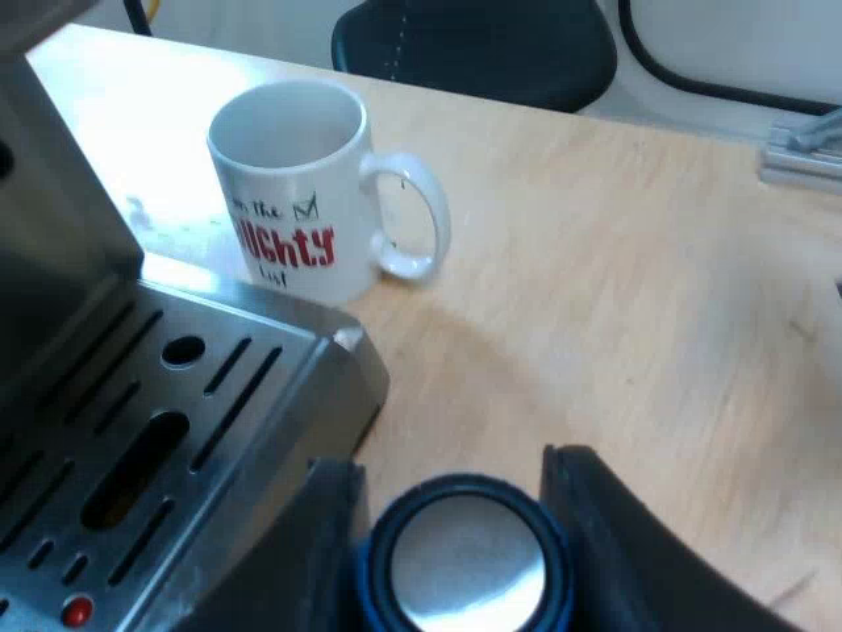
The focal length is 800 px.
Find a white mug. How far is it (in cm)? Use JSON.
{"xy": [296, 184], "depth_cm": 37.8}
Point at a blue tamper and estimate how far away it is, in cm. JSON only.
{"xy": [467, 569], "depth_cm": 9.4}
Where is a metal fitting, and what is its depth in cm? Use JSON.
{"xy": [803, 152], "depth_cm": 48.7}
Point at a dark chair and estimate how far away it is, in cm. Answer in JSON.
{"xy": [474, 46], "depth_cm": 93.8}
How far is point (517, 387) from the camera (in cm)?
39.9
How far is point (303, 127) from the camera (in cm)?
43.7
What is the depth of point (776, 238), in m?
0.46
